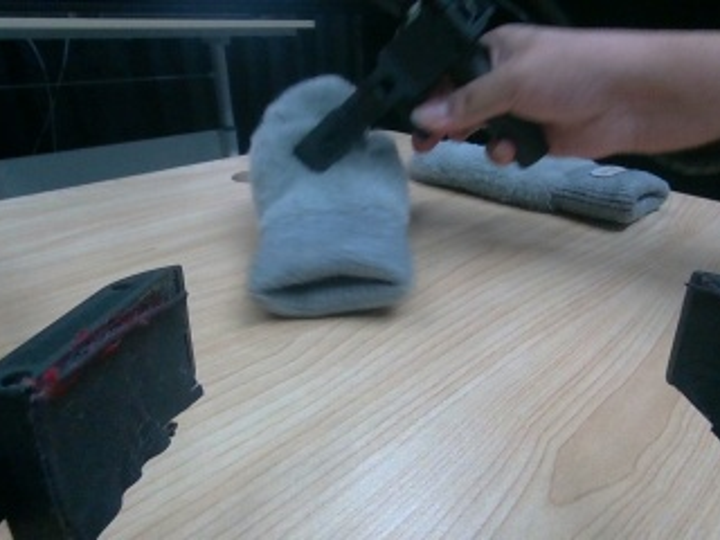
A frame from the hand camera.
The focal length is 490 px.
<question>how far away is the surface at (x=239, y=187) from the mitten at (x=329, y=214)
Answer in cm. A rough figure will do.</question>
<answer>The distance is about 22 cm.</answer>
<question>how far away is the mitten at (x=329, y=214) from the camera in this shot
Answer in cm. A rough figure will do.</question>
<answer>Roughly 27 cm from the viewpoint.</answer>
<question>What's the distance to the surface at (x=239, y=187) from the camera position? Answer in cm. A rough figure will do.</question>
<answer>The camera is 46 cm from the surface at (x=239, y=187).</answer>
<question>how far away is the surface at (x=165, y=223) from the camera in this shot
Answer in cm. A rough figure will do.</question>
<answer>Maybe 38 cm.</answer>
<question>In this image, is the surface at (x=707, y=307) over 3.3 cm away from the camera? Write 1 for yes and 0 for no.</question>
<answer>1</answer>
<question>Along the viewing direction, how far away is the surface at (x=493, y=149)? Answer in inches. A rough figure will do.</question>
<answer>Approximately 11 in.</answer>
